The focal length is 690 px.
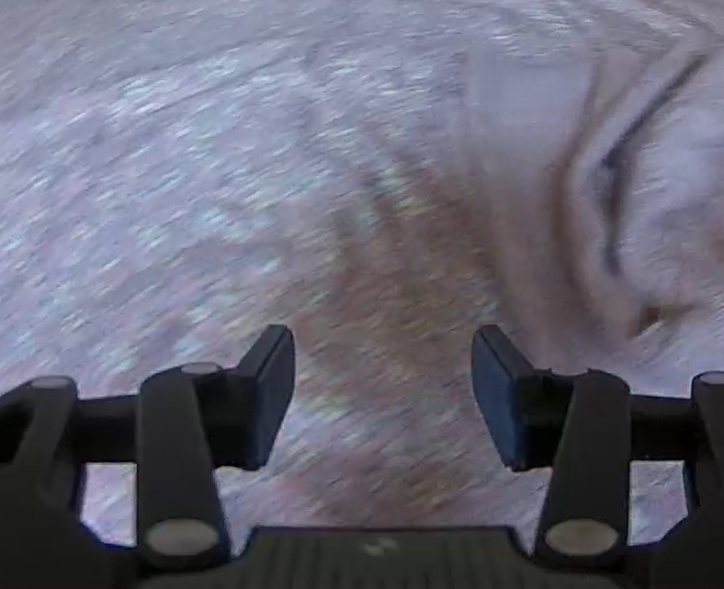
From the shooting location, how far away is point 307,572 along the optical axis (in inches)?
2.41

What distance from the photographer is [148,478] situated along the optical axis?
2.99 inches

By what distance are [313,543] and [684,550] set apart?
0.036 metres

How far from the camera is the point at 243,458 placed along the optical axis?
0.108 meters

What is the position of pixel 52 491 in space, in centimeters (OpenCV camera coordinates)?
(-3.7, 2.5, 7.5)

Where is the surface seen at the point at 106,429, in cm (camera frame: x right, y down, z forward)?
(-3.7, 2.1, 9.5)

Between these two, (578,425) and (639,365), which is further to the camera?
(639,365)

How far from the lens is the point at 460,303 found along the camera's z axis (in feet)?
0.826

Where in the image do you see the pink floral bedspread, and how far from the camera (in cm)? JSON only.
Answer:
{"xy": [187, 22], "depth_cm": 36.8}

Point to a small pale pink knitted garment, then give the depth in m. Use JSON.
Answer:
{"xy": [693, 207], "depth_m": 0.284}

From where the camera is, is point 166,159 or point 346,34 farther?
point 346,34

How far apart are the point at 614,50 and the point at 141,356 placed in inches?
12.22

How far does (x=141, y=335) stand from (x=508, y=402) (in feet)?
0.534

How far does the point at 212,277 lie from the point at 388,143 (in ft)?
0.333

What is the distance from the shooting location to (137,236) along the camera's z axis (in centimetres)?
26.4

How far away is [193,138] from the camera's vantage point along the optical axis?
30.2 centimetres

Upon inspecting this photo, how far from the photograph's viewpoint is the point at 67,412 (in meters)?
0.089

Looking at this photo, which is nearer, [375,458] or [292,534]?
[292,534]

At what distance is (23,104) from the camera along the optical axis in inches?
12.42
